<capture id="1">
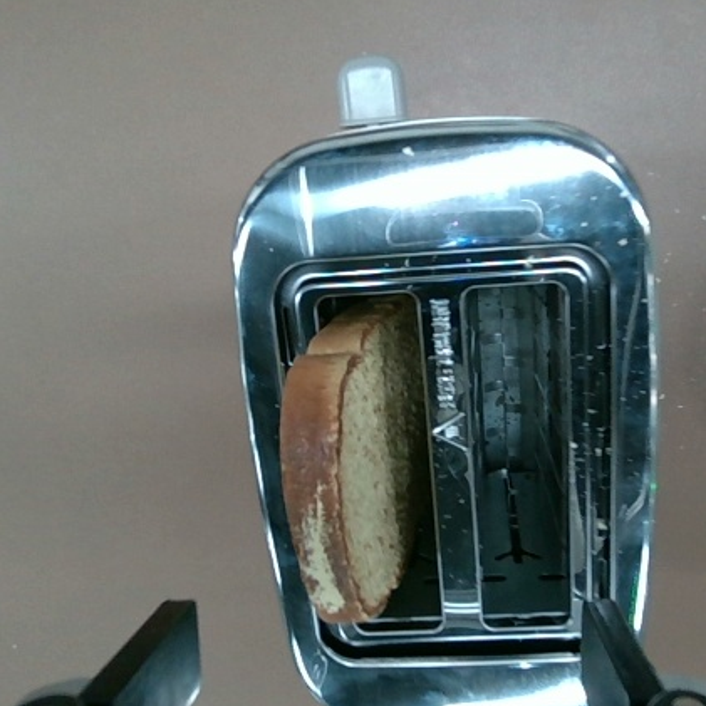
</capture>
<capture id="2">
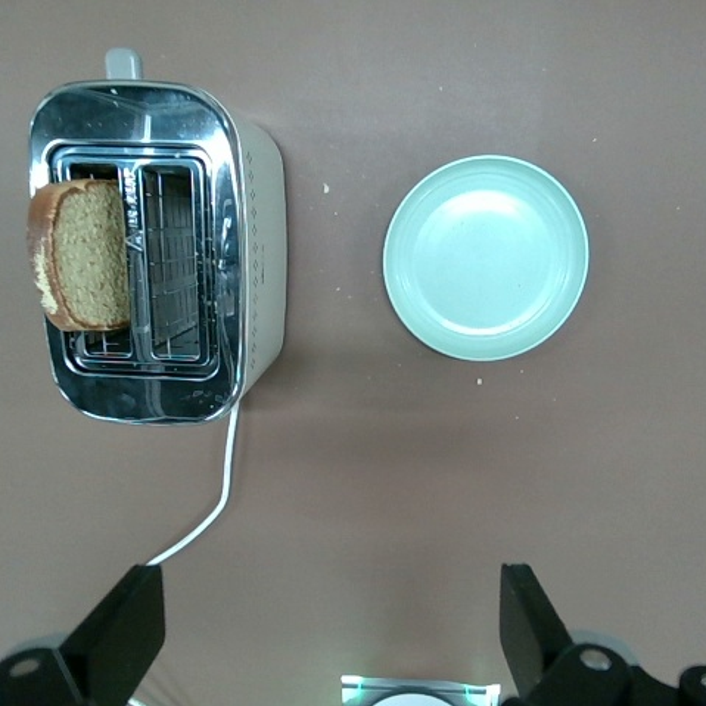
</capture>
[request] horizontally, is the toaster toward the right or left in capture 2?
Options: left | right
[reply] left
